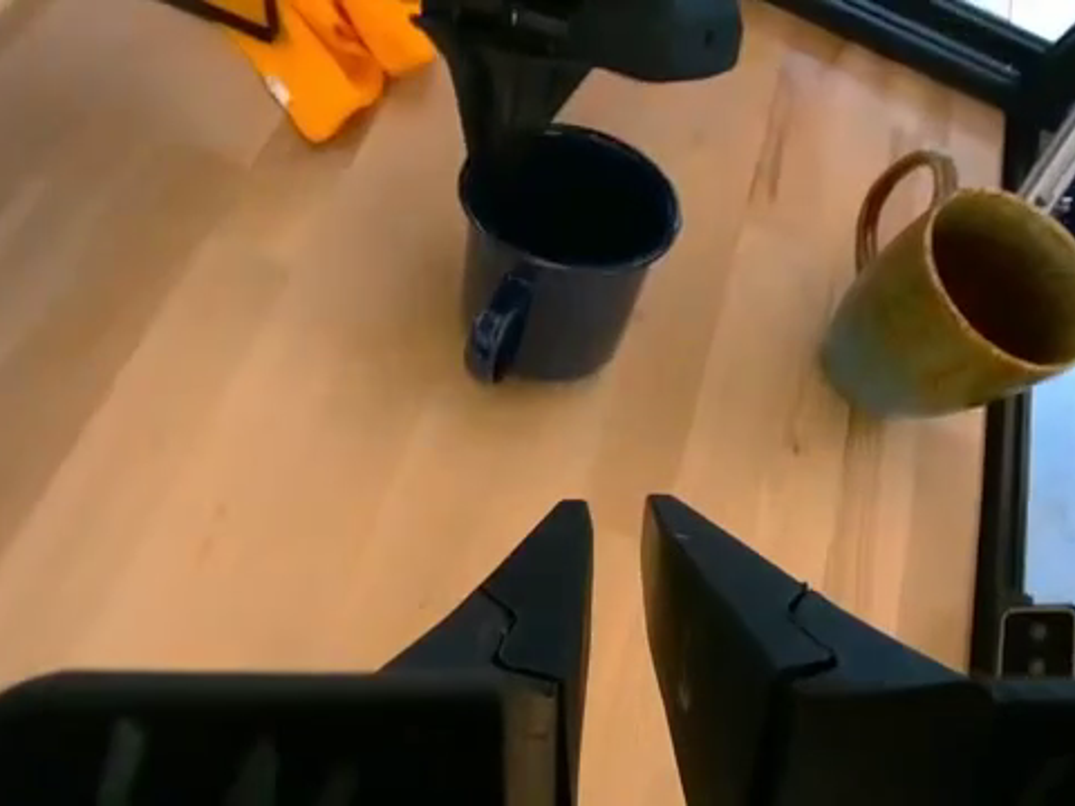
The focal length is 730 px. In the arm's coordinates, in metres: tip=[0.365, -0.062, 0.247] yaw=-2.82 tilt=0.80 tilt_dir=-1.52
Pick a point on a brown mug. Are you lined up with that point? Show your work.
Brown mug: at (952, 343)
Where the gripper would land if lowered straight down: (412, 668)
Error right in the picture ~ 0.228 m
Error up in the picture ~ 0.138 m
Picture right, in the arm's axes = (cos(yaw), sin(yaw)) = (cos(-2.82), sin(-2.82)) = (-0.949, -0.316)
Picture up, in the arm's axes = (-sin(yaw), cos(yaw)) = (0.316, -0.949)
Move = error right * picture right + error up * picture up = 0.228 * (-0.949, -0.316) + 0.138 * (0.316, -0.949) = (-0.173, -0.203) m
New position = tip + move = (0.365, -0.062) + (-0.173, -0.203) = (0.192, -0.265) m
Distance to move = sqrt((-0.173)**2 + (-0.203)**2) = 0.267 m
Lined up (within 0.02 m)? 0.267 >= 0.02, so no
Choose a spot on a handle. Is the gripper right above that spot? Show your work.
Handle: at (493, 336)
Where the gripper would land if lowered straight down: (412, 668)
Error right in the picture ~ 0.019 m
Error up in the picture ~ 0.137 m
Picture right, in the arm's axes = (cos(yaw), sin(yaw)) = (cos(-2.82), sin(-2.82)) = (-0.949, -0.316)
Picture up, in the arm's axes = (-sin(yaw), cos(yaw)) = (0.316, -0.949)
Move = error right * picture right + error up * picture up = 0.019 * (-0.949, -0.316) + 0.137 * (0.316, -0.949) = (0.025, -0.136) m
New position = tip + move = (0.365, -0.062) + (0.025, -0.136) = (0.390, -0.198) m
Distance to move = sqrt(0.025**2 + (-0.136)**2) = 0.138 m
Lined up (within 0.02 m)? 0.138 >= 0.02, so no
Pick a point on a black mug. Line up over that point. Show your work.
Black mug: at (574, 211)
Where the gripper would land if lowered straight down: (412, 668)
Error right in the picture ~ 0.055 m
Error up in the picture ~ 0.205 m
Picture right, in the arm's axes = (cos(yaw), sin(yaw)) = (cos(-2.82), sin(-2.82)) = (-0.949, -0.316)
Picture up, in the arm's axes = (-sin(yaw), cos(yaw)) = (0.316, -0.949)
Move = error right * picture right + error up * picture up = 0.055 * (-0.949, -0.316) + 0.205 * (0.316, -0.949) = (0.013, -0.212) m
New position = tip + move = (0.365, -0.062) + (0.013, -0.212) = (0.378, -0.274) m
Distance to move = sqrt(0.013**2 + (-0.212)**2) = 0.212 m
Lined up to begin with (within 0.02 m)? 0.212 >= 0.02, so no
